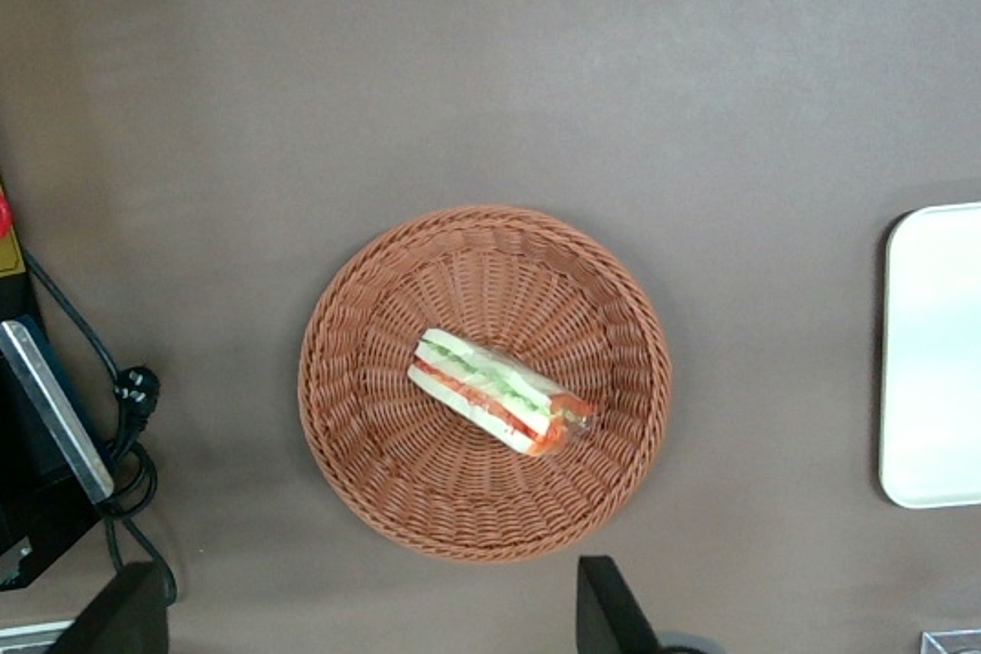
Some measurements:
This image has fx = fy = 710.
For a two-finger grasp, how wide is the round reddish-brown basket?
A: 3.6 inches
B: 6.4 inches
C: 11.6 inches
C
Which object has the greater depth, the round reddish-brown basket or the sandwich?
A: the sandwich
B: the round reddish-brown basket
B
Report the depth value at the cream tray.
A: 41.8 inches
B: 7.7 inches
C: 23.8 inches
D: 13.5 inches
C
